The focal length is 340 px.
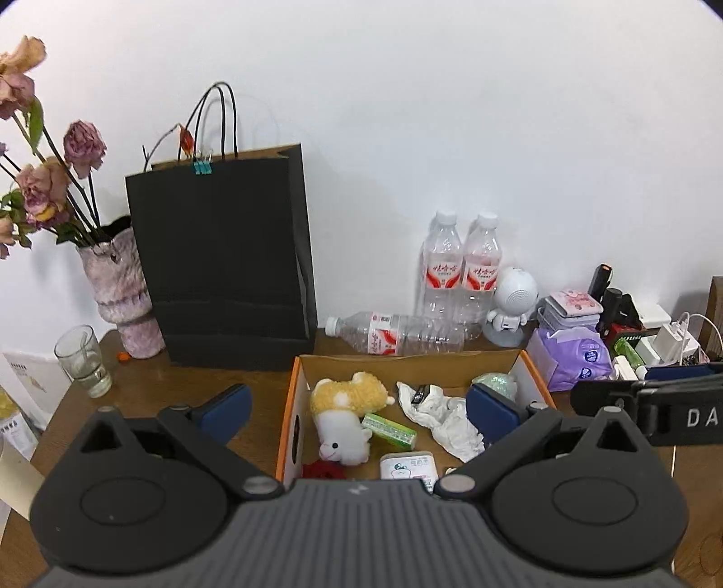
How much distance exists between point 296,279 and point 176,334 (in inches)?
9.20

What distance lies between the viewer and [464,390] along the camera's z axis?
47.5cm

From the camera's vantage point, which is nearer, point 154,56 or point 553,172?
point 154,56

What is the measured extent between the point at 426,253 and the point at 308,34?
37.3 centimetres

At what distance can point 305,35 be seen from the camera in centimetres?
35.1

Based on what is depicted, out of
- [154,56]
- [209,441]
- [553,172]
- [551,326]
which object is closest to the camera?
[209,441]

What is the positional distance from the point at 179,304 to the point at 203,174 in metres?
0.20

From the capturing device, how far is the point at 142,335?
504mm

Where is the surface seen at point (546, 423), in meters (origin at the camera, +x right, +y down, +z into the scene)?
(0.052, 0.033, 0.080)

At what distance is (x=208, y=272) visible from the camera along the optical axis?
43.2 cm

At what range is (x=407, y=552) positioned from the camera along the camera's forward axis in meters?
0.04

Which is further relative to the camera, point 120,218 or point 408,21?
point 120,218

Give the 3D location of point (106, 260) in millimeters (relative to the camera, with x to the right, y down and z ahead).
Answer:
(-387, -66, 406)

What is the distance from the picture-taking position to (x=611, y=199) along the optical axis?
1.574ft

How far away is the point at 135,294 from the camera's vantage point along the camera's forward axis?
0.46 meters

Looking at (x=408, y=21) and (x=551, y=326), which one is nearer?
(x=408, y=21)

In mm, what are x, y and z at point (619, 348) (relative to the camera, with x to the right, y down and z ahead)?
(510, 88, 514)

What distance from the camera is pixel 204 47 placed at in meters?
0.35

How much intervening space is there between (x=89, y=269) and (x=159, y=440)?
0.50m

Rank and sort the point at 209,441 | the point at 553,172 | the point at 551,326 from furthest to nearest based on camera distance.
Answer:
the point at 551,326 → the point at 553,172 → the point at 209,441

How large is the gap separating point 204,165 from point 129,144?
8.57 inches

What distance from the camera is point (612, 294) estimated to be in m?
0.51

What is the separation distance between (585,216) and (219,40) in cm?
67.2
